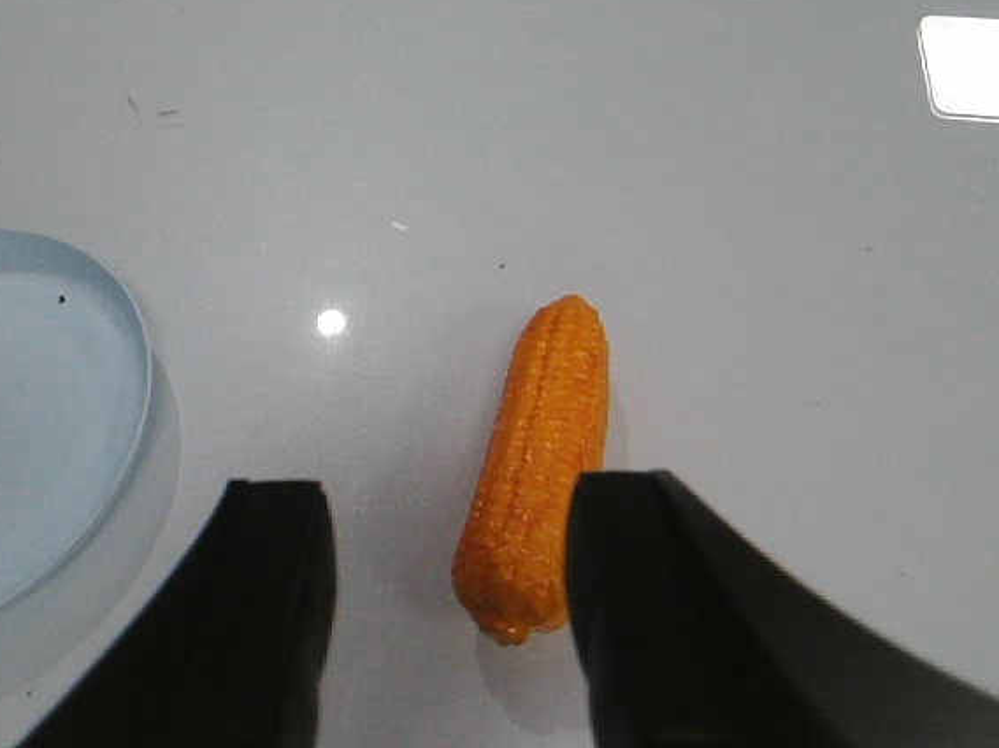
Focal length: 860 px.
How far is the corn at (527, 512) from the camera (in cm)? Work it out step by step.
Real size ~ 13.5 cm
Edges: (499, 641), (576, 296)
Apparent size = sqrt((576 - 499)**2 + (641 - 296)**2) = 353 px
Distance from the camera = focal length * real size / apparent size = 860 * 13.5 / 353 = 32.9 cm
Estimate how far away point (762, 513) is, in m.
0.33
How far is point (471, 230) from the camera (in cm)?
40.4
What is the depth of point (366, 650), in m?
0.31
